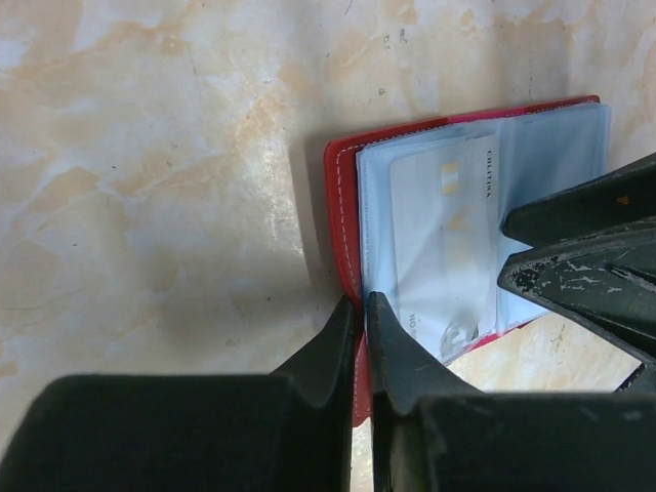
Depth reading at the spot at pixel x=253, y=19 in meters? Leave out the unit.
0.117
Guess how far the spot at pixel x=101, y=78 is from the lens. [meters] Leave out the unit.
0.104
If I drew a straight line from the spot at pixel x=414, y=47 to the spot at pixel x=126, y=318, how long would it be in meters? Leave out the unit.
0.120
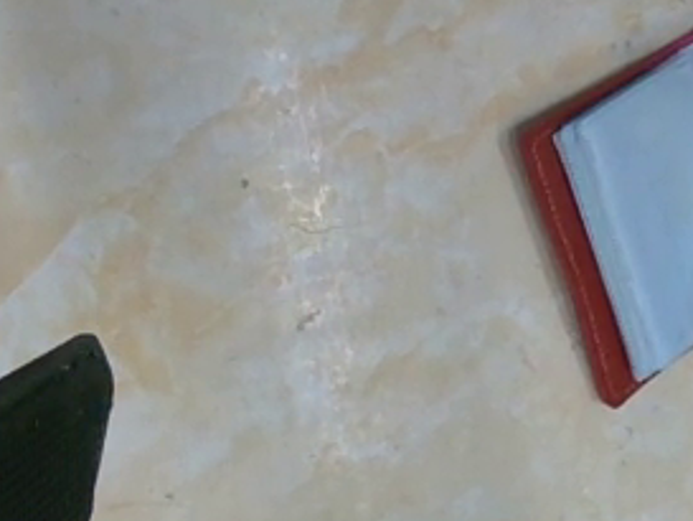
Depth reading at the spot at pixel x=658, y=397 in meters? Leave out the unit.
0.389
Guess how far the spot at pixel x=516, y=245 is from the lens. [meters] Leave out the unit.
0.352
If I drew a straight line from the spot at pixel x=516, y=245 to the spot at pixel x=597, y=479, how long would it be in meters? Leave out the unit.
0.093
